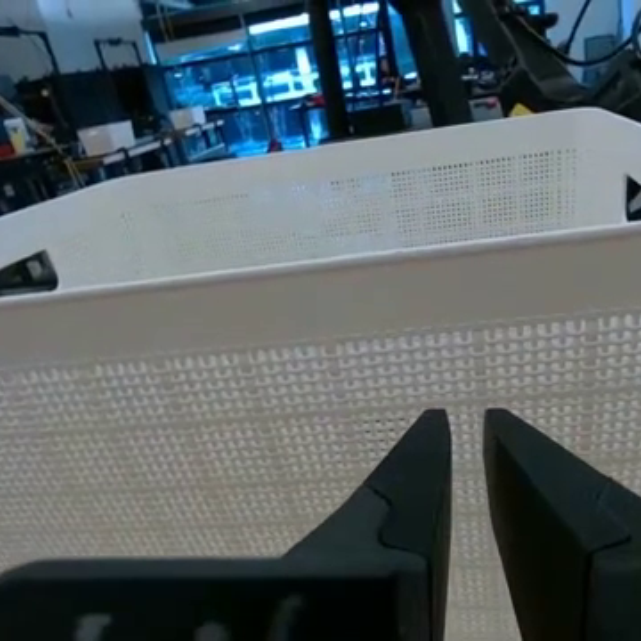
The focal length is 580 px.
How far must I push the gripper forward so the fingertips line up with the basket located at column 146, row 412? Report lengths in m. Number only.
0.073

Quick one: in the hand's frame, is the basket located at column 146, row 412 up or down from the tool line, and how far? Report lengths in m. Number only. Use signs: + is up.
-0.037

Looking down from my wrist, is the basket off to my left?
Yes

